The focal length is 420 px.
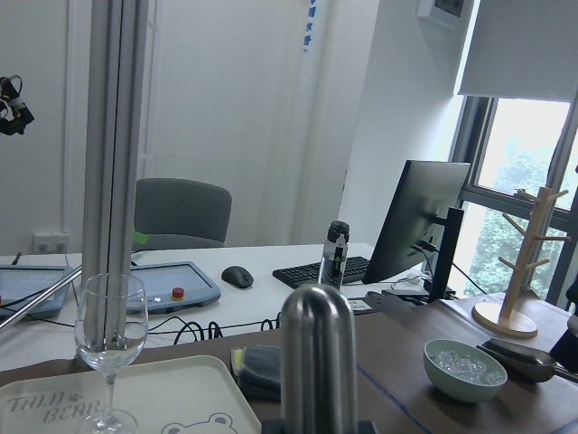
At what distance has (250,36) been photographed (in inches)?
106.22

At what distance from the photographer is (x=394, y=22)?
91.83 inches

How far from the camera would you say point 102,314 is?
441mm

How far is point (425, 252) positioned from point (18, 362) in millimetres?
1060

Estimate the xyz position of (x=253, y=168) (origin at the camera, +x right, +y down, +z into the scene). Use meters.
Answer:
(-0.257, -0.362, 2.987)

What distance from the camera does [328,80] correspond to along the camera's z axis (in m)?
2.567

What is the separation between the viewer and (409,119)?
8.586 feet

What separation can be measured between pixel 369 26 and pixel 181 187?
1.356 meters

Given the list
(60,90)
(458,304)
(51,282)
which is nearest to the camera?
(51,282)

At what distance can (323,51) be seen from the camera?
8.510ft

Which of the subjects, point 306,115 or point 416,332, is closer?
point 416,332

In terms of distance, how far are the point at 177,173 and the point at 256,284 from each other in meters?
1.644

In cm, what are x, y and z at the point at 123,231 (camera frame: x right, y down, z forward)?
(-23.0, 1.6, 58.3)

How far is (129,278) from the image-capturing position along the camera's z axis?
489 millimetres

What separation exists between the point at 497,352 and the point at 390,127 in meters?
1.920

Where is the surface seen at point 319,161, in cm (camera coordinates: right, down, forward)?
(18.8, -36.6, 264.5)

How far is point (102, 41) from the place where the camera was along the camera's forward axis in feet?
1.663

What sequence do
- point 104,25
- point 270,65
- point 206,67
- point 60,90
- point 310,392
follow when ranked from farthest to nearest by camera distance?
point 270,65
point 206,67
point 60,90
point 104,25
point 310,392

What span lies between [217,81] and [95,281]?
2.407m

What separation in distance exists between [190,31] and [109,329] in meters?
2.428

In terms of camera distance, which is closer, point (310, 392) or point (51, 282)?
point (310, 392)

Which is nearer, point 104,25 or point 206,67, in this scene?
point 104,25

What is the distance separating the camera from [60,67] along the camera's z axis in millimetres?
2195
